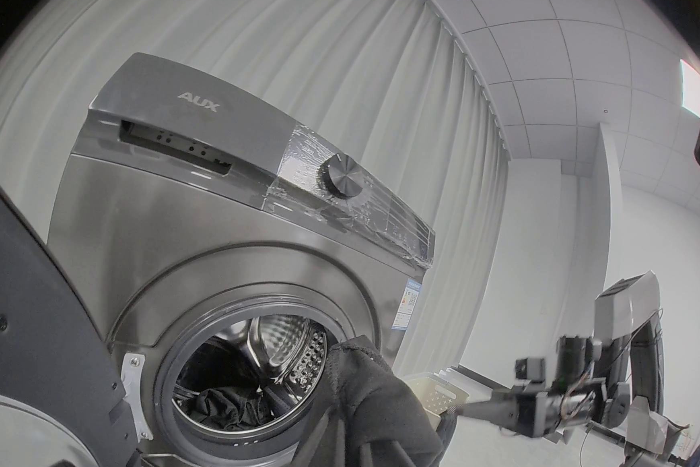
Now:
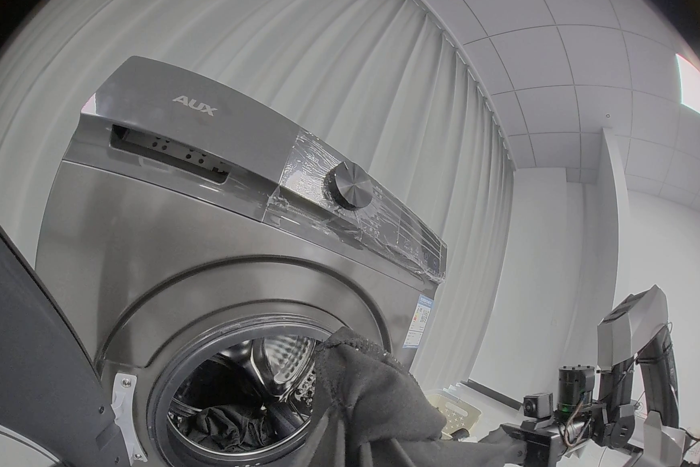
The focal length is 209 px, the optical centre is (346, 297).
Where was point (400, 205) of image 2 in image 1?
[390, 194]
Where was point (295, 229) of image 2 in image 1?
[290, 216]
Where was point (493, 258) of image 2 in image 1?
[484, 246]
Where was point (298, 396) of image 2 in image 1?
[293, 378]
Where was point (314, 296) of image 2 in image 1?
[309, 279]
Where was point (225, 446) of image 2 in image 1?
[224, 425]
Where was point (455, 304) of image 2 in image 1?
[446, 290]
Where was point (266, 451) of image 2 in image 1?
[263, 429]
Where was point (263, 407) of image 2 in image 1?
[259, 389]
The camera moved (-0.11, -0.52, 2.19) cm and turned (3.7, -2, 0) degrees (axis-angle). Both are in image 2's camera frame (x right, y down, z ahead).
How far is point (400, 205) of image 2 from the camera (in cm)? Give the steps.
Match in image 1: (390, 194)
Lens distortion: too large to triangulate
Depth ≈ 31.0 cm
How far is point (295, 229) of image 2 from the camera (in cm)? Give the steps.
Match in image 1: (290, 216)
Lens distortion: small
Without the rotation = (290, 216) rotated by (-3.7, 2, 0) degrees = (299, 232)
Shift in x = 299 - 295 = 4 px, too small to triangulate
Depth ≈ 21.2 cm
